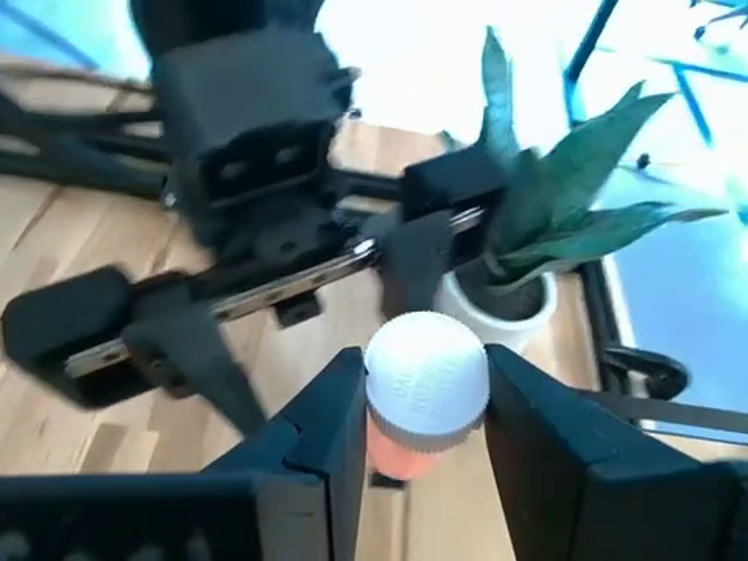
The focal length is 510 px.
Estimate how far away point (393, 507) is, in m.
0.369
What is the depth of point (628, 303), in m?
1.668
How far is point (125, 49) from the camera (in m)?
0.622
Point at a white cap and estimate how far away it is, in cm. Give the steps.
Location: (424, 356)
Endpoints: (426, 312), (426, 451)
Size in the image = 451 - 312 = 139 px
Real size ≈ 2.8 cm
Distance = focal length × real size / size in the image = 510 × 2.8 / 139 = 10.3 cm
